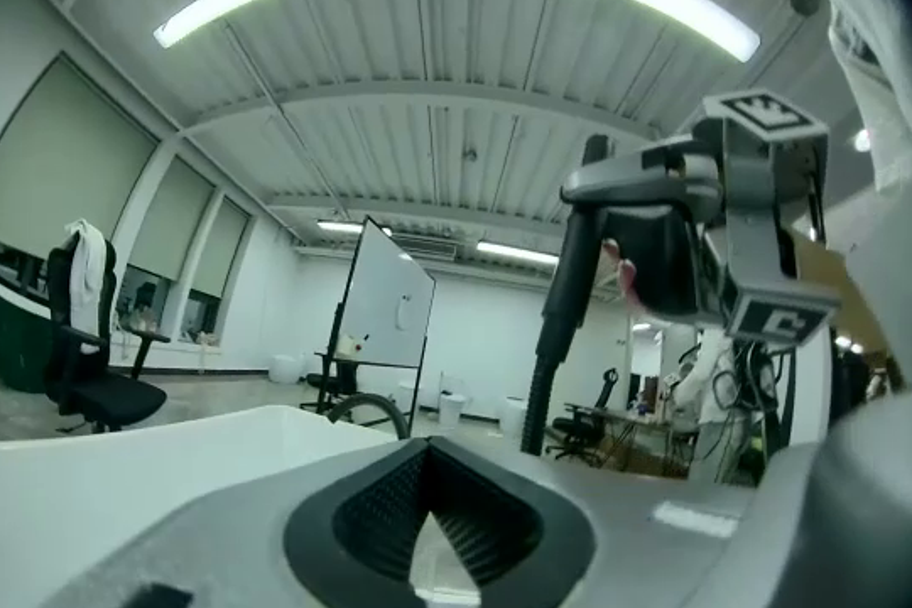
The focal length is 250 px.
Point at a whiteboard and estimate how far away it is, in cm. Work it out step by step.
Position in the image: (389, 289)
Edge pixels: (376, 362), (399, 248)
Span in the image = sqrt((399 - 376)^2 + (362 - 248)^2) = 116 px
Physical span: about 84.0 cm
Depth = focal length * physical span / span in the image = 250 * 84.0 / 116 = 181.0 cm
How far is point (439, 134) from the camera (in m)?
2.019
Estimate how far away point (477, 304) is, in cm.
436.6
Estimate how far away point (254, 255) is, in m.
3.625
